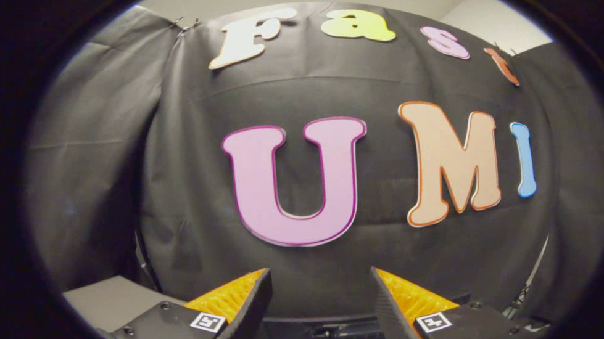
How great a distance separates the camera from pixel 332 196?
390 mm

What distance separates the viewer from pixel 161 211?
42.3cm

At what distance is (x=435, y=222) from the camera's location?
0.350m

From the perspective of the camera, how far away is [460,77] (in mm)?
382

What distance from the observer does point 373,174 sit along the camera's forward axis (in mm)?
378

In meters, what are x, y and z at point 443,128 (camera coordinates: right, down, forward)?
(0.298, -0.113, 0.352)

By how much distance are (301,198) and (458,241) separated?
0.396 m

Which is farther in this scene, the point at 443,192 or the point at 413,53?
the point at 413,53

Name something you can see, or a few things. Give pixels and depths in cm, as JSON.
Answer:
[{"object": "small square black-and-white marker tag", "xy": [207, 322], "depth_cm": 5.4}]

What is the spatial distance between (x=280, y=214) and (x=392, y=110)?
1.136ft

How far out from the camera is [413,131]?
369 millimetres

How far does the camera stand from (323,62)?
423 millimetres

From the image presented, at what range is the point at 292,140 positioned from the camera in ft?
1.351

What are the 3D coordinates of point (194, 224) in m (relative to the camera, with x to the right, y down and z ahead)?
(-0.276, 0.149, 0.444)

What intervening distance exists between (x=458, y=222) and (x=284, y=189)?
0.409 m

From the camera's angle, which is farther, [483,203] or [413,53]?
[413,53]

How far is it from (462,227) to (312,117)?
45.1 centimetres
